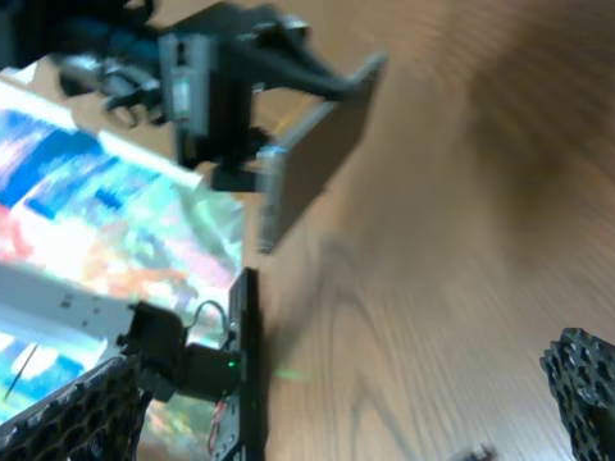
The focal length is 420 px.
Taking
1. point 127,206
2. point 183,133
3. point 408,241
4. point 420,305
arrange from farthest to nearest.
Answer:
1. point 127,206
2. point 408,241
3. point 420,305
4. point 183,133

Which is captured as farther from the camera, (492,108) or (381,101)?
(381,101)

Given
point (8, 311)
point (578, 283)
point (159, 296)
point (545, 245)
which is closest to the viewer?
point (578, 283)

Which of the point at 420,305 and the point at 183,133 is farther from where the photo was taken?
the point at 420,305

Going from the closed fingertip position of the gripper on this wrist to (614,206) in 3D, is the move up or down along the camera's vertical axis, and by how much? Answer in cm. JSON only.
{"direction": "up", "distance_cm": 4.7}

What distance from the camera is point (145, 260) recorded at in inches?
44.37

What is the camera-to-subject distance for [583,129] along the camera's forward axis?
24.5 cm

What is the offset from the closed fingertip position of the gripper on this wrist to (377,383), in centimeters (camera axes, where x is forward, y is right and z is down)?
(22.7, 5.0, 8.5)

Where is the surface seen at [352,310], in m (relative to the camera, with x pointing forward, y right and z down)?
(0.395, 0.044, 0.076)

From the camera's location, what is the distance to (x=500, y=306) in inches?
9.84

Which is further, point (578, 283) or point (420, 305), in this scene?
point (420, 305)

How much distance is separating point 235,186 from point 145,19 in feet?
0.399

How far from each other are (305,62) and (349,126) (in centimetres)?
5.4

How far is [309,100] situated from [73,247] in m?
0.712

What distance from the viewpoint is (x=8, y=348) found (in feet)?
4.097

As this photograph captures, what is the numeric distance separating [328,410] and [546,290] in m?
0.219

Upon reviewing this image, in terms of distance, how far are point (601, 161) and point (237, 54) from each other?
0.692 feet

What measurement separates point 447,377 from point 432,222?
0.128m

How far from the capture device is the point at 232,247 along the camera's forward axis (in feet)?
3.714

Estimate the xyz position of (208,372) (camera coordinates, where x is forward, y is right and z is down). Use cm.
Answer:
(50.1, -11.7, 16.8)

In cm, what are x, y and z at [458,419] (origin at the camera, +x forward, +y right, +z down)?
(24.5, 9.1, 11.4)

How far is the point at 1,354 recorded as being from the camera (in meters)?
1.257

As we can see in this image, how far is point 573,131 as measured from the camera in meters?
0.252

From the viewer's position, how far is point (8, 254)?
107.2 cm

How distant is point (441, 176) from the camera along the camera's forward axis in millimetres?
354

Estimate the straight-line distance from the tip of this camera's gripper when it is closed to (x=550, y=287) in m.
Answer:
0.186

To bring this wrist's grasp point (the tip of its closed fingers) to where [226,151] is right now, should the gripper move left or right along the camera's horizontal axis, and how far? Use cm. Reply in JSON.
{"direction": "left", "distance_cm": 6.3}
